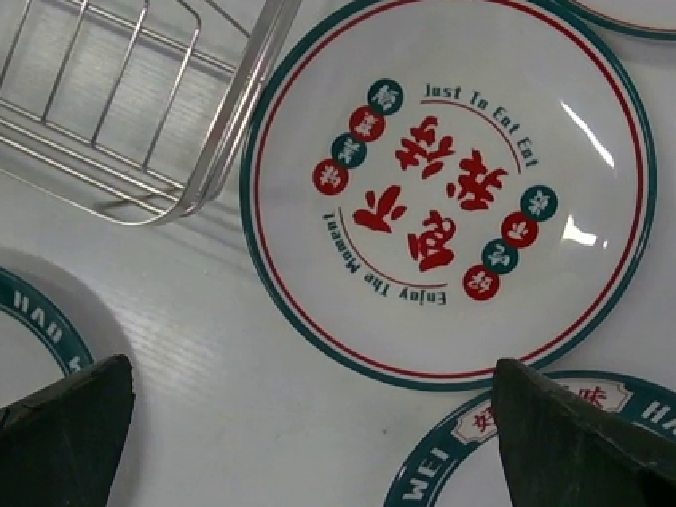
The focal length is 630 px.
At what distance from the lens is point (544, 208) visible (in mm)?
321

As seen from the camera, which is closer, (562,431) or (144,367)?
(562,431)

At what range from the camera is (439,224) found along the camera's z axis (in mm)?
326

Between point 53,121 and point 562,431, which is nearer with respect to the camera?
point 562,431

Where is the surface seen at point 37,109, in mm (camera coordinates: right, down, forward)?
(-166, -80, 349)

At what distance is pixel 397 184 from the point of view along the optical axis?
0.328 metres

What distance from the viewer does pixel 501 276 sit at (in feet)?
1.060

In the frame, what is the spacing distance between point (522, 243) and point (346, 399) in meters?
0.123

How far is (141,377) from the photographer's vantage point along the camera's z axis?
1.134 ft

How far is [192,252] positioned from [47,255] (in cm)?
8.4

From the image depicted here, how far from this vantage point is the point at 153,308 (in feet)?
1.131

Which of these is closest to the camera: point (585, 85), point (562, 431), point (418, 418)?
point (562, 431)

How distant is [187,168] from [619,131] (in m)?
0.220

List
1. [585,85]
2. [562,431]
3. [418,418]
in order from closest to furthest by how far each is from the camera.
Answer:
[562,431] < [585,85] < [418,418]

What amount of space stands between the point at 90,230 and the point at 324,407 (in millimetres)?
163

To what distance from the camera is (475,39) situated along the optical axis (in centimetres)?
32.0

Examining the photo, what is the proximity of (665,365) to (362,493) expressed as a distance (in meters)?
0.172

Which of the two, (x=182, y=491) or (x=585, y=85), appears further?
(x=182, y=491)

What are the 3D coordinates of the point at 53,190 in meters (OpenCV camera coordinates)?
(-0.159, -0.035, 0.349)

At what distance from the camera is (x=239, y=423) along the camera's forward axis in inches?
13.42

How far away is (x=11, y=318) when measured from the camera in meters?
0.344

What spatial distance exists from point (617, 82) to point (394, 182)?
11.6 cm

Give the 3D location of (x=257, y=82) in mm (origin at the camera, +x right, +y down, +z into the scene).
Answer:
(-43, -90, 336)
